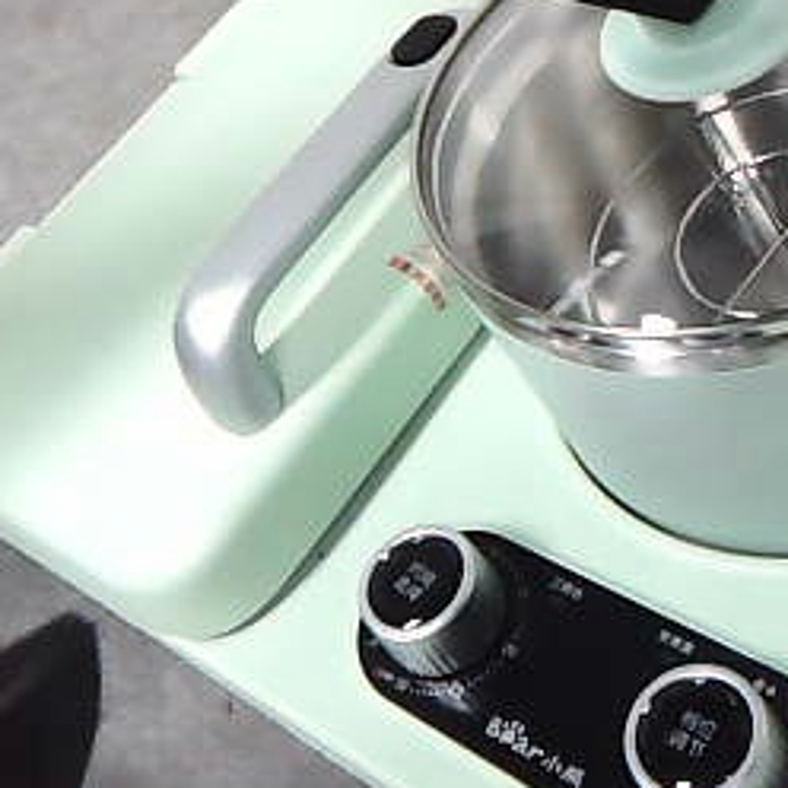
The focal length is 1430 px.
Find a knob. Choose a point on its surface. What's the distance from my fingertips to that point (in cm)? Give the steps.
Where the fingertips would meet: pixel (570, 657), depth: about 12.3 cm
Knob: pixel (430, 602), depth: about 35.2 cm
Ahead = object depth - fingertip depth = 35.2 - 12.3 = 22.9 cm
Right of the fingertips: about -3.3 cm
Down from the fingertips: about 4.1 cm
Straight-line distance = sqrt(ahead^2 + right^2 + down^2) = sqrt(22.9^2 + (-3.3)^2 + 4.1^2) = 23.5 cm
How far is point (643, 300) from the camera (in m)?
0.34
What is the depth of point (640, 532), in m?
0.37
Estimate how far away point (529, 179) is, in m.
0.35
